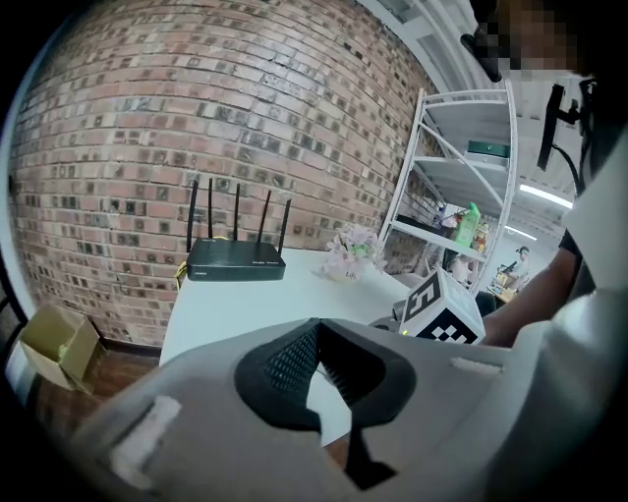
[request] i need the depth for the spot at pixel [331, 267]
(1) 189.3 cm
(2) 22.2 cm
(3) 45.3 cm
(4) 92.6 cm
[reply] 3
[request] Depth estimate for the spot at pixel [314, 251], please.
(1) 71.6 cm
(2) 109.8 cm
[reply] 1
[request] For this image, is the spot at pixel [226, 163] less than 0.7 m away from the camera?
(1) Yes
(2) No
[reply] 1
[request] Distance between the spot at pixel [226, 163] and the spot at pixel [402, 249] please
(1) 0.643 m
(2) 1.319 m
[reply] 2
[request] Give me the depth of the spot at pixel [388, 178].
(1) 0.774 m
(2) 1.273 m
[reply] 1
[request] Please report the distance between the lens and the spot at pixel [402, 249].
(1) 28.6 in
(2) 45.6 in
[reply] 2
